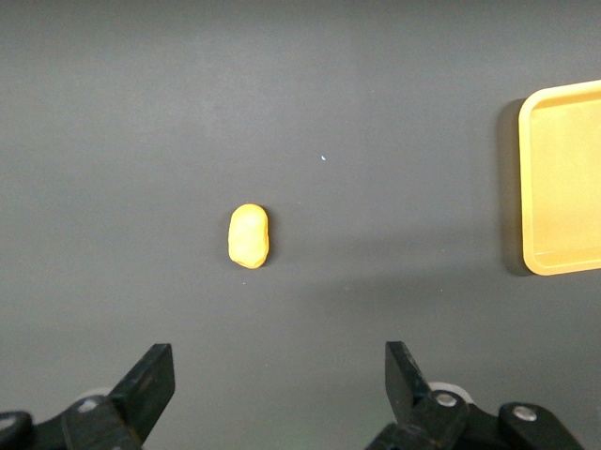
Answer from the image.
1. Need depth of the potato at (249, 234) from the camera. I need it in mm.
Its depth is about 496mm.
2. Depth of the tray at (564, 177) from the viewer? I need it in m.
Around 0.518m.
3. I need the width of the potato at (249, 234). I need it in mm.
Looks like 58mm.
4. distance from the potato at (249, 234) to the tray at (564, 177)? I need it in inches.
I'd say 18.0in.
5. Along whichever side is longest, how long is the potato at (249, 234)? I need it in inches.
around 3.6in
